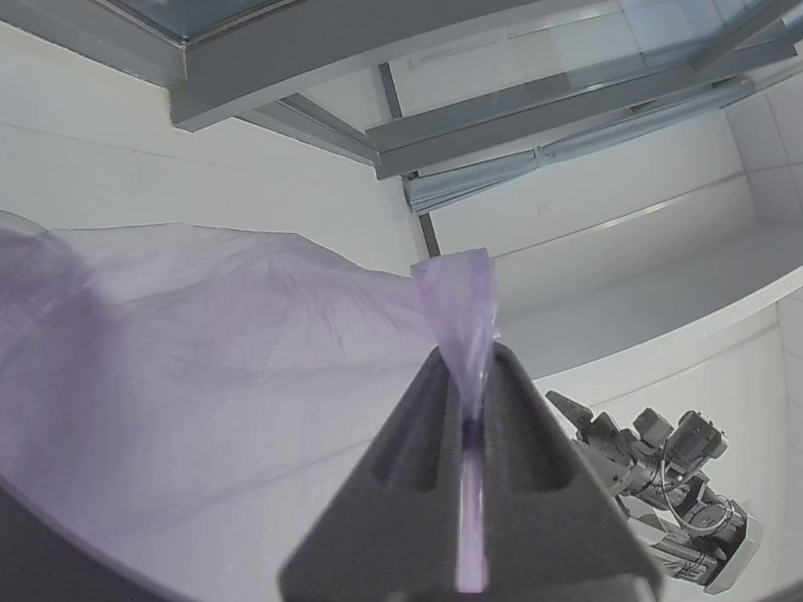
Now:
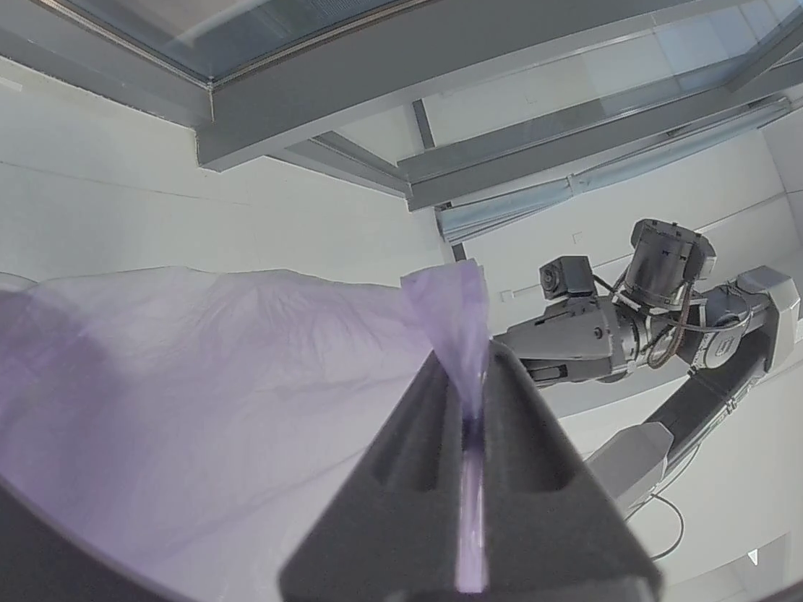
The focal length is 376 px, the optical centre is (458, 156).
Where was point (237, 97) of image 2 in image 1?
[209, 56]
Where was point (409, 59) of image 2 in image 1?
[377, 25]
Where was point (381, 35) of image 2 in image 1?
[350, 0]
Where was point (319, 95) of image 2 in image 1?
[286, 59]
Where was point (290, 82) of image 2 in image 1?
[258, 45]
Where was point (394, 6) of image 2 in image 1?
out of view
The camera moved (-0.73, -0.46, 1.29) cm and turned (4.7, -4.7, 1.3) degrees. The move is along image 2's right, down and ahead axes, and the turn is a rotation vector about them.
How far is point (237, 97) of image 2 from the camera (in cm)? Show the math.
Same point in image 1: (209, 56)
Lens distortion: too large to triangulate
Depth ≈ 63.4 cm
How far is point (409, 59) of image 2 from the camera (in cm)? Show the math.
Same point in image 1: (377, 25)
Lens distortion: small
Corrected for the turn = (377, 25) rotated by (-4.7, 4.7, -1.3) degrees = (408, 62)
Parallax in y = 62 - 59 = 3 px, too small to triangulate
Depth ≈ 60.9 cm
